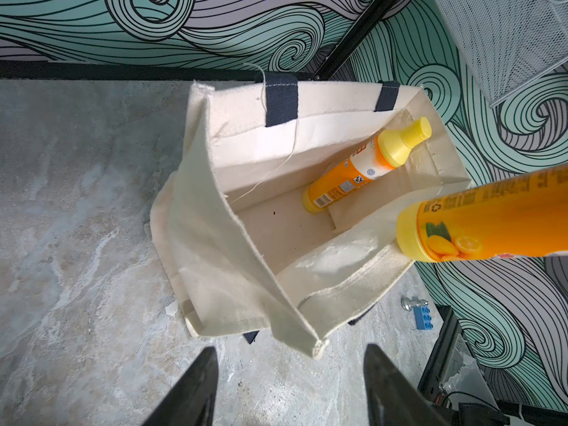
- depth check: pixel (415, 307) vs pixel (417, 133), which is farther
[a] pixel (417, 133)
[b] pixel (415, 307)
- b
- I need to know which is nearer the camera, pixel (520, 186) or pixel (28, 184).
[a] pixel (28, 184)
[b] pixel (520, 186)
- b
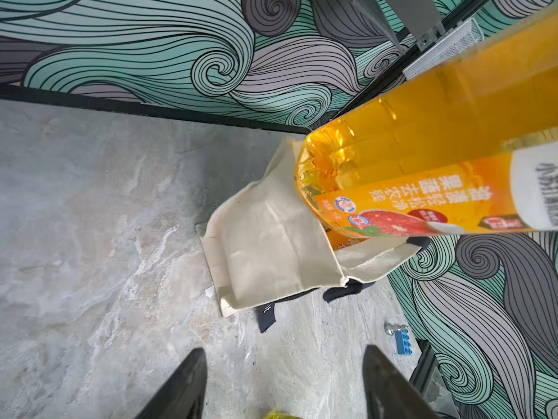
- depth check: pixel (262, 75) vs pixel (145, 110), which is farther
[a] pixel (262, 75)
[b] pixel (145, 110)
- a
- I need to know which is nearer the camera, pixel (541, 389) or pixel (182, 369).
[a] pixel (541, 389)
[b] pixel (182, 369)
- b
